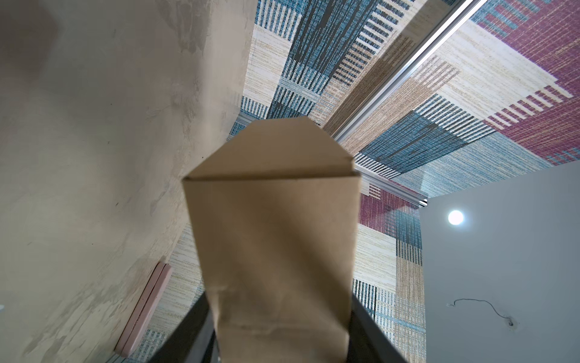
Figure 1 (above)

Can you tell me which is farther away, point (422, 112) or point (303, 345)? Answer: Point (422, 112)
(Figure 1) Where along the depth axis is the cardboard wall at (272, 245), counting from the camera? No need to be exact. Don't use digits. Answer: Sixty millimetres
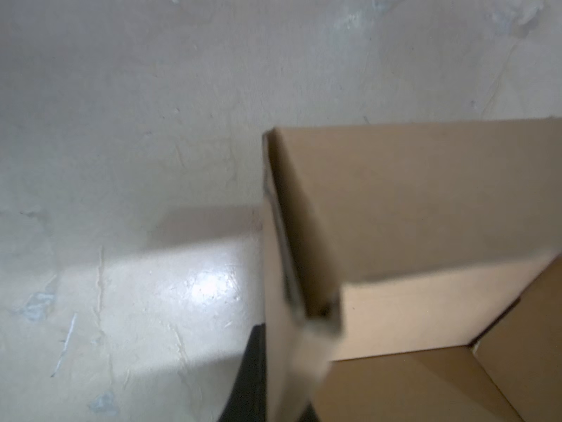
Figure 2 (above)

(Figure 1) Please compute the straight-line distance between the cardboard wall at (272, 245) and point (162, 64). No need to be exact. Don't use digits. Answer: Two hundred twenty-six millimetres
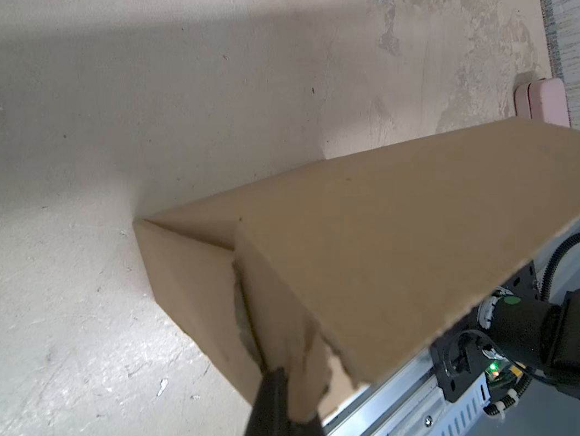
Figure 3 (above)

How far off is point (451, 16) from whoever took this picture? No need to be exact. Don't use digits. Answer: Three hundred eighty-one millimetres
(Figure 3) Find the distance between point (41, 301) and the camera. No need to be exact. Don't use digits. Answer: Two hundred two millimetres
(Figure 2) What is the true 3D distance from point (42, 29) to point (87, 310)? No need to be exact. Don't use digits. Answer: One hundred twenty-nine millimetres
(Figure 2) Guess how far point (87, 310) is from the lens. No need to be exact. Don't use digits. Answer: One hundred twenty-six millimetres
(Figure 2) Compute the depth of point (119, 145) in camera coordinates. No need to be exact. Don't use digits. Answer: One hundred twelve millimetres
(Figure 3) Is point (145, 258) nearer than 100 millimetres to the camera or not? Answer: No
